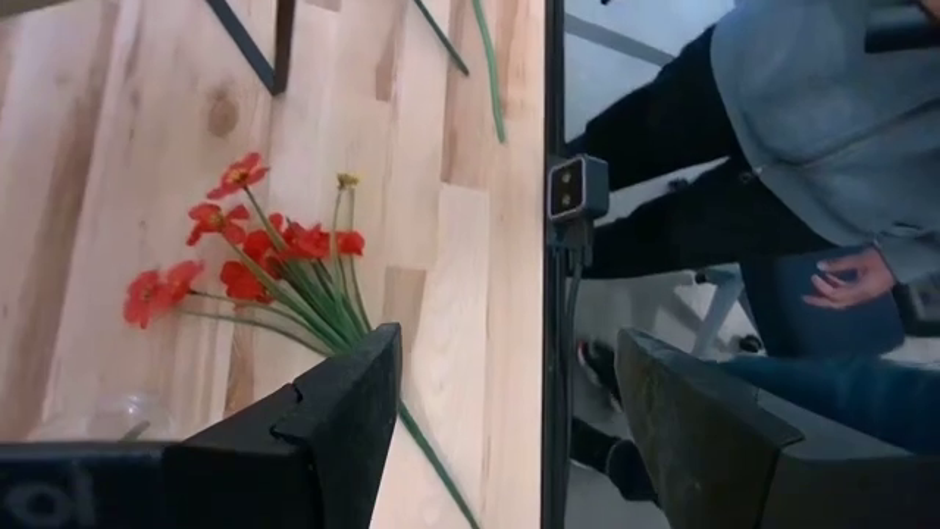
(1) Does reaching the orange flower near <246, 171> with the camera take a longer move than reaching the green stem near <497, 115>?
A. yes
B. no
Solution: B.
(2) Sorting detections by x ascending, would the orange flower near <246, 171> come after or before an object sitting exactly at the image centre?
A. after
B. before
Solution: B.
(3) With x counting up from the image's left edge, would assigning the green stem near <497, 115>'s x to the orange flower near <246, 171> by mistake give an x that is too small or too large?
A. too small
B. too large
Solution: B.
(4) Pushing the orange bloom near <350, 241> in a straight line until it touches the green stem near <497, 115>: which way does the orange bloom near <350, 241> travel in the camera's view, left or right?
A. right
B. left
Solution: A.
